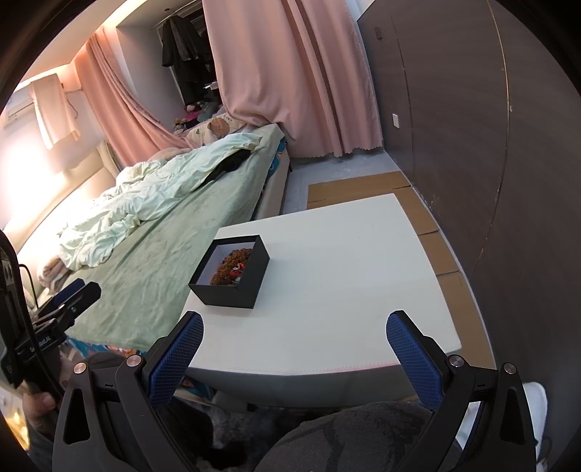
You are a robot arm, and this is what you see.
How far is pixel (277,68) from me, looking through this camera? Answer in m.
1.250m
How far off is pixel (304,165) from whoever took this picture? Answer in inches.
73.3in
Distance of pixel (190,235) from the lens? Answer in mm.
590mm
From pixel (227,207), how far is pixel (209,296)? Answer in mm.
392mm
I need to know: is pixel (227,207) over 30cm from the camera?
yes
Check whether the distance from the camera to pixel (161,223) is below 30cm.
no
